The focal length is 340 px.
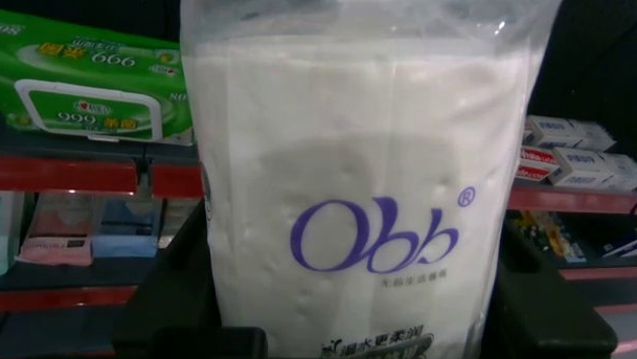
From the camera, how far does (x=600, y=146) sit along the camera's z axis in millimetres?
661

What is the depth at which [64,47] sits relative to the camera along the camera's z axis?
0.994ft

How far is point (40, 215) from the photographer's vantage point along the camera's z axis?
0.65 metres

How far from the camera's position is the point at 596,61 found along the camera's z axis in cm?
67.3

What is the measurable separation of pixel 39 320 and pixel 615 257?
5.602ft

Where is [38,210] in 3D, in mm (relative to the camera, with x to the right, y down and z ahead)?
(-543, 61, 648)

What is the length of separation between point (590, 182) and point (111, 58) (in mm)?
748

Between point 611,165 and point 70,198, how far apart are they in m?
1.04

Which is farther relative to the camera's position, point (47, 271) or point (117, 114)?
point (47, 271)

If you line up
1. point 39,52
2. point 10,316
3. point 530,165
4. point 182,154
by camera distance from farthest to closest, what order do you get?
1. point 10,316
2. point 530,165
3. point 182,154
4. point 39,52

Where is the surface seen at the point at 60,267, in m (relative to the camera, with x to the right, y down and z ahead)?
(-0.497, 0.169, 0.644)

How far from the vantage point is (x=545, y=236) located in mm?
1058

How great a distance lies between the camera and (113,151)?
14.46 inches

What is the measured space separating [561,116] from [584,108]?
51mm

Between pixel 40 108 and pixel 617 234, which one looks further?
pixel 617 234

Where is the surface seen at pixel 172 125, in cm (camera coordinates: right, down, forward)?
(-15.5, -5.7, 36.0)

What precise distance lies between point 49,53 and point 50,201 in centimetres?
48.8

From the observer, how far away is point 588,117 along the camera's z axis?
0.73 m

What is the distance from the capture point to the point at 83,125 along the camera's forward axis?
0.34 metres

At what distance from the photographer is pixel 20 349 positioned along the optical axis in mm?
803

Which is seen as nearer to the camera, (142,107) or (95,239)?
(142,107)

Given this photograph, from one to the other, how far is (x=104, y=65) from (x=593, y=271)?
4.461 ft

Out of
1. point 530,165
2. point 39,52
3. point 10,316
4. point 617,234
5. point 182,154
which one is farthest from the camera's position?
point 617,234
